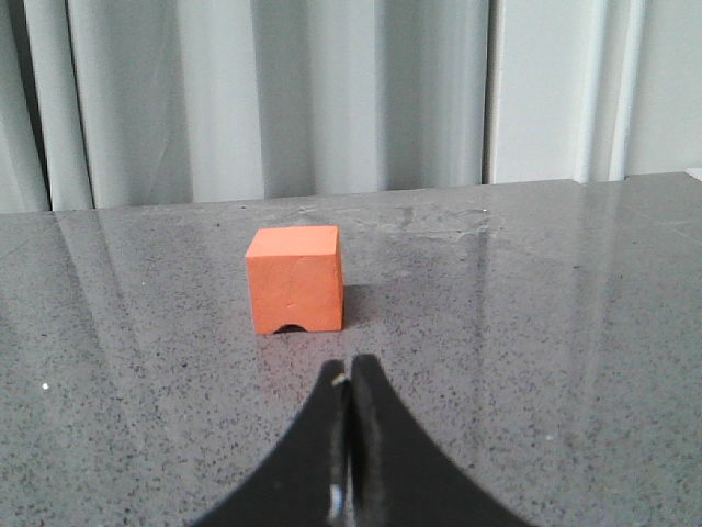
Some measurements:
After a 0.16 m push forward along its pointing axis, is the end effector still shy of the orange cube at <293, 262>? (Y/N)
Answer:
Y.
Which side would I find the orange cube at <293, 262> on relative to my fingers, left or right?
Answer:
Left for the orange cube at <293, 262>.
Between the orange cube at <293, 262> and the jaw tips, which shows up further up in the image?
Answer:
The orange cube at <293, 262> is further up in the image.
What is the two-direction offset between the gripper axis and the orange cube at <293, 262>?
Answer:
You'd move 0.041 m to the left and 0.064 m down.
